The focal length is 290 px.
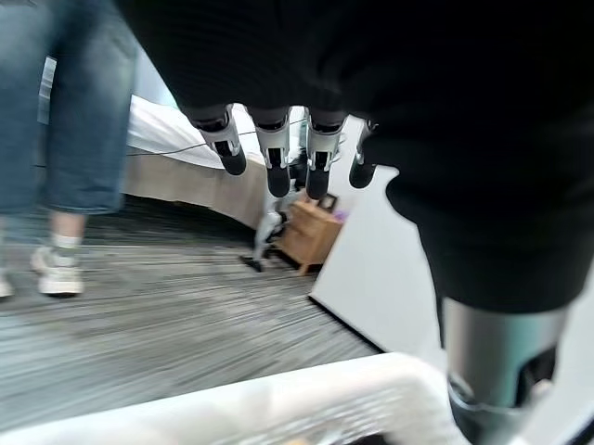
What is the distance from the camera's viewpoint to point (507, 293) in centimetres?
6.1

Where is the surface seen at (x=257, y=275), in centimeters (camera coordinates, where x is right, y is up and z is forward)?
(-21.6, -17.3, 136.8)

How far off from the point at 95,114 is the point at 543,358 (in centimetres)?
94.3

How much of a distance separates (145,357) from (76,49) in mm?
740

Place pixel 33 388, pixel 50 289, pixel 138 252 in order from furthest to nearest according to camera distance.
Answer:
pixel 138 252 > pixel 50 289 > pixel 33 388

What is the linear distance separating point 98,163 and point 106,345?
48.0 centimetres

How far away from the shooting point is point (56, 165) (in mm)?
760

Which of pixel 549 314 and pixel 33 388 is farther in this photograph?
pixel 33 388

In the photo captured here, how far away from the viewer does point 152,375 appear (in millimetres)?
674

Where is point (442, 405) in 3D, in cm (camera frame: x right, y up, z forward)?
(10.5, -12.6, 21.9)

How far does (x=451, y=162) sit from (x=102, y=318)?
923 millimetres

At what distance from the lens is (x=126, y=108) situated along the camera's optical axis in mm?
788

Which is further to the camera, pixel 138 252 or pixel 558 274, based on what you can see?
pixel 138 252

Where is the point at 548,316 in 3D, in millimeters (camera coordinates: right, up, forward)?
(52, -16, 61)

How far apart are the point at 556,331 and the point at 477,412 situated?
3.1cm

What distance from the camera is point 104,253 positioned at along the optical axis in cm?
100.0

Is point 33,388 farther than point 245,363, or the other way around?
point 245,363

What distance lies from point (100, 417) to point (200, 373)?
0.69 metres

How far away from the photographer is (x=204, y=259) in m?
1.28

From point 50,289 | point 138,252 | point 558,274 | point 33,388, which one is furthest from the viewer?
point 138,252

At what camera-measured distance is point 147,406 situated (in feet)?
0.46

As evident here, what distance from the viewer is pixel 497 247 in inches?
2.23

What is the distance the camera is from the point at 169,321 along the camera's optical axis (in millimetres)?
853
